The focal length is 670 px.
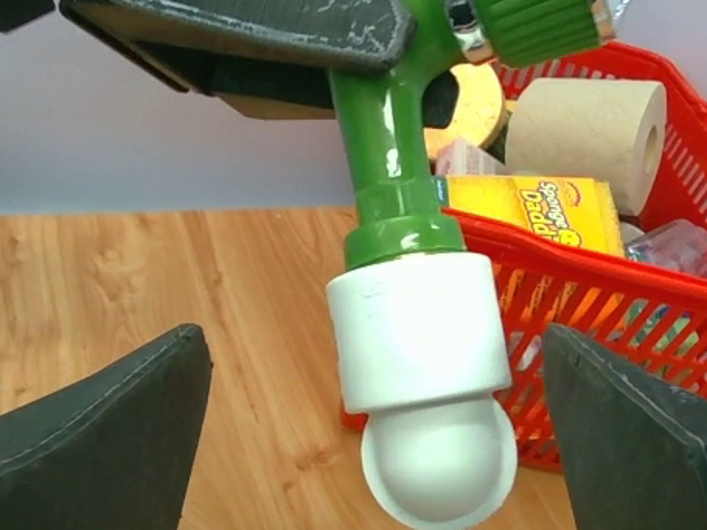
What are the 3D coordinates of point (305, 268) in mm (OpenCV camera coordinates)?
(-48, 3, 680)

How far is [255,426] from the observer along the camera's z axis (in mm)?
517

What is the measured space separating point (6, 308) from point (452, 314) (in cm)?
51.9

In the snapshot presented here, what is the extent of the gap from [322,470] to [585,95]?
364 mm

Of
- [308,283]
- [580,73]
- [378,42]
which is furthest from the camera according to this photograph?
[580,73]

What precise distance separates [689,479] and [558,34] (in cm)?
9.6

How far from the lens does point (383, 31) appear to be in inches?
5.50

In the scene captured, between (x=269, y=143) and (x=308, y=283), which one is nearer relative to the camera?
(x=308, y=283)

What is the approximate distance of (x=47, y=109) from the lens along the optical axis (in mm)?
651

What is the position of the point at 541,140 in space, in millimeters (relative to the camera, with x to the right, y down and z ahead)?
(155, -102, 542)

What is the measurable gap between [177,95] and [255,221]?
15.1 centimetres

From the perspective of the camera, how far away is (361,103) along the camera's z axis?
146mm

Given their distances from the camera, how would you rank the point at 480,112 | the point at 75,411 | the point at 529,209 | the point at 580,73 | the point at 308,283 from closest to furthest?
1. the point at 75,411
2. the point at 529,209
3. the point at 480,112
4. the point at 308,283
5. the point at 580,73

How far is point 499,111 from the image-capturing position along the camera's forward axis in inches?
23.76

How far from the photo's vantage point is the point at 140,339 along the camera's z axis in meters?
0.56

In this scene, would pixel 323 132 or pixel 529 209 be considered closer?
pixel 529 209

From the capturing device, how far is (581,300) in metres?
0.40

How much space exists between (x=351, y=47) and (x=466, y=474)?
9.0 cm

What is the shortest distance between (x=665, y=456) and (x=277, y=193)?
74.4cm

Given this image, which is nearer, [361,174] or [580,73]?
[361,174]

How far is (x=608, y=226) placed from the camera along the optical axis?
40.2 centimetres

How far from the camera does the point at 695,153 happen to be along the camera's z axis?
1.955 ft

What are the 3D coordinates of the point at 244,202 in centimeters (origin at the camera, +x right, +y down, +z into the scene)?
(-12.8, -7.4, 80.2)
